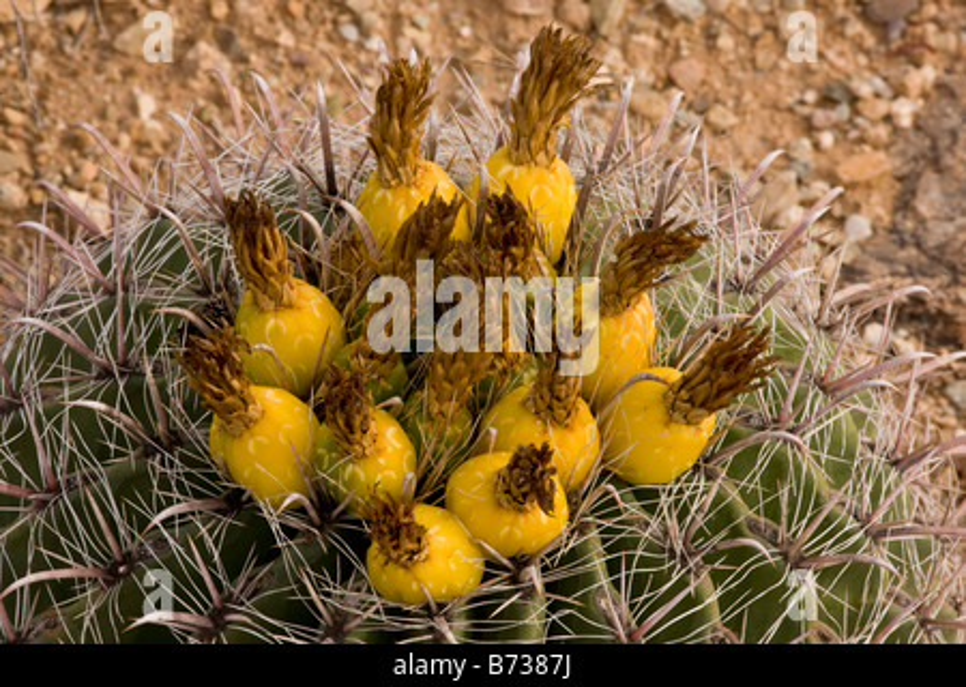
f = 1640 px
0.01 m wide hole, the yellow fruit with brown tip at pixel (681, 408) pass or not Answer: no
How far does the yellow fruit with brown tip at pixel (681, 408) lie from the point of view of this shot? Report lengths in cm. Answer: Roughly 45.1 cm from the viewpoint.
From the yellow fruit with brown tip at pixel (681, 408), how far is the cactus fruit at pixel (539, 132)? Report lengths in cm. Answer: My estimate is 9.2 cm.
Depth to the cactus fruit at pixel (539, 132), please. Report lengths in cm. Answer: Around 47.6 cm.
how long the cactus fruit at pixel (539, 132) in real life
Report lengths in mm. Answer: 67 mm end to end.
